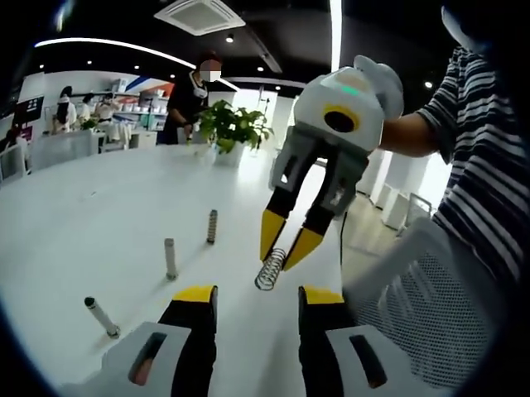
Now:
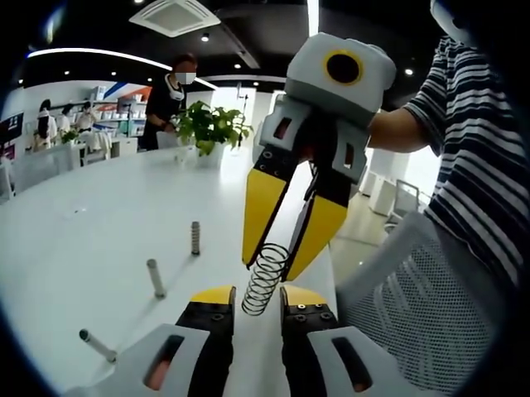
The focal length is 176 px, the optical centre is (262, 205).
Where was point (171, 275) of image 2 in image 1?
[184, 259]
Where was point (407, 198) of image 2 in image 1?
[419, 213]
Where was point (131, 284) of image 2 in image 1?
[143, 264]
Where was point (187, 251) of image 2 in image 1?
[202, 238]
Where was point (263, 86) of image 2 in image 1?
[285, 90]
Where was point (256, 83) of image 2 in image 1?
[278, 88]
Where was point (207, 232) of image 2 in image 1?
[223, 224]
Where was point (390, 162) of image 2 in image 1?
[405, 176]
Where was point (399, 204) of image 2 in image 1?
[411, 218]
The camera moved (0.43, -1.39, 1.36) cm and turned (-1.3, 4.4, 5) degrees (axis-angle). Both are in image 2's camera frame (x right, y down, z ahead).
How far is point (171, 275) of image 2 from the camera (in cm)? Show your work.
Same point in image 1: (184, 259)
Lens distortion: too large to triangulate
Estimated depth ≈ 20.5 cm
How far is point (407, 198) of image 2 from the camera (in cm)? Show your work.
Same point in image 1: (419, 213)
Lens distortion: too large to triangulate
Estimated depth ≈ 148.6 cm
